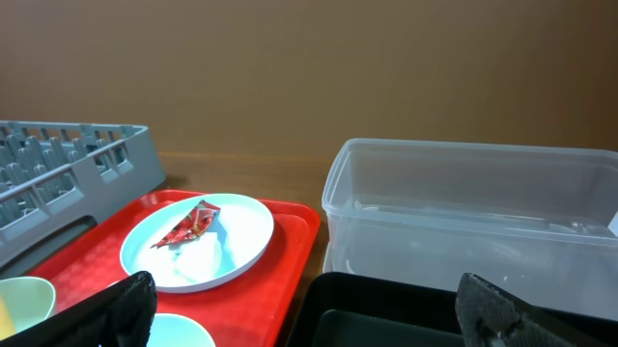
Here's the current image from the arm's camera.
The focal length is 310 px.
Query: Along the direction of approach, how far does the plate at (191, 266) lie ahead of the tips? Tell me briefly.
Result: 8.1 in from the fingertips.
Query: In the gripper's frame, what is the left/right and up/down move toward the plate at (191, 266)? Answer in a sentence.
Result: The gripper should go 5.1 in left and 6.8 in down.
